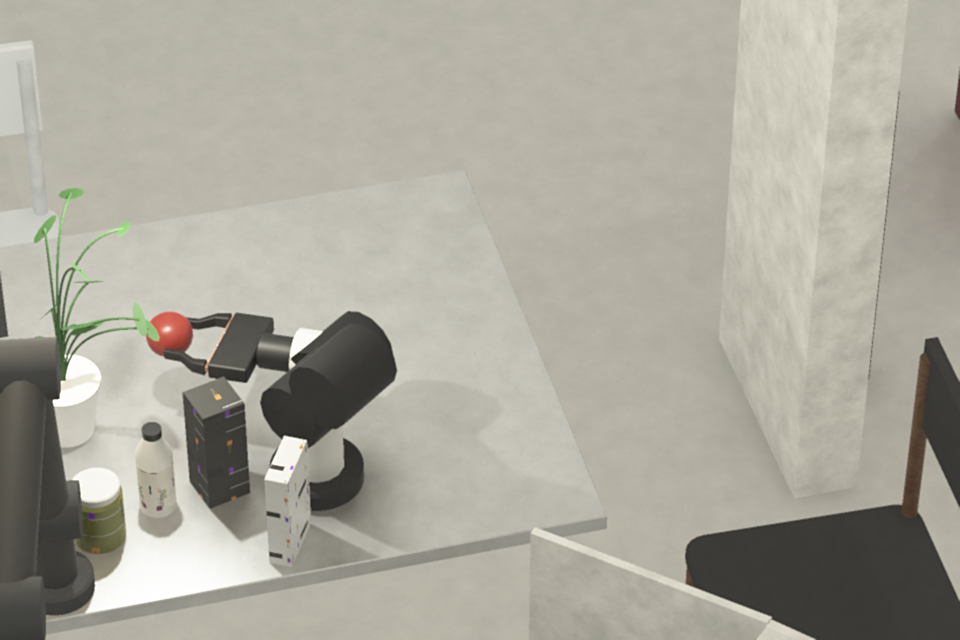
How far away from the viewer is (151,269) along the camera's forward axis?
18.037ft

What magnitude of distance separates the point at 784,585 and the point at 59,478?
144.2 centimetres

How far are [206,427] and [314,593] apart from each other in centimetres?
133.4

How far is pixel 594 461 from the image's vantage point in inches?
256.70

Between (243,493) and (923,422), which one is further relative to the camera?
(923,422)

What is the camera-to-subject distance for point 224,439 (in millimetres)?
5009

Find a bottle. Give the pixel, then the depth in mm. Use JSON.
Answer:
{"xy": [155, 473], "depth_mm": 5009}

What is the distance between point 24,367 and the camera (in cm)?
449.6

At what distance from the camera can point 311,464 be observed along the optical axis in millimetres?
5054

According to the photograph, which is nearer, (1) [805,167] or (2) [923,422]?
(2) [923,422]

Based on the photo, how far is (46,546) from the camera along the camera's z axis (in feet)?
15.924

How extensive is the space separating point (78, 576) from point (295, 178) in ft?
7.679

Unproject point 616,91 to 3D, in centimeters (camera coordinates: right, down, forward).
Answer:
(30.1, -50.3, 738.9)

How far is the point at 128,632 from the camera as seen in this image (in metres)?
6.183

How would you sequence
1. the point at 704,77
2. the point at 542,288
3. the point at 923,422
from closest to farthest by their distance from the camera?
the point at 923,422 → the point at 542,288 → the point at 704,77

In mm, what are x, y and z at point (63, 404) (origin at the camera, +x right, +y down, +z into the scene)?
(-634, 129, 5105)

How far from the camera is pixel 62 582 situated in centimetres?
490.8

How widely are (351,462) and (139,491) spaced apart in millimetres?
325
